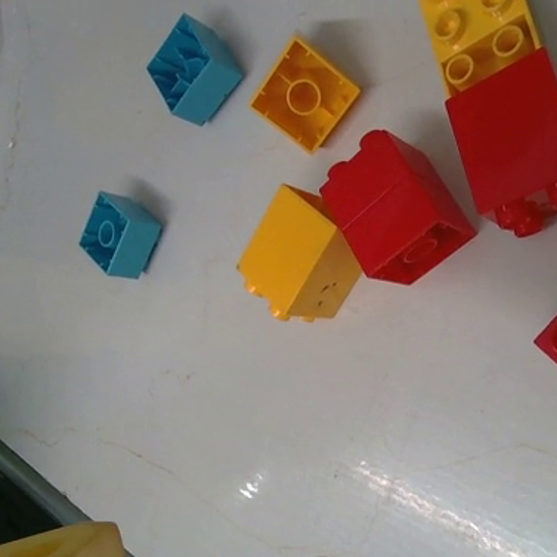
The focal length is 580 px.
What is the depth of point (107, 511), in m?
0.326
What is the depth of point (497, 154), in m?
0.169
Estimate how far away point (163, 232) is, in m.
0.297
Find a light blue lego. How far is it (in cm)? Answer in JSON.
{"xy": [194, 71], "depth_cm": 26.4}
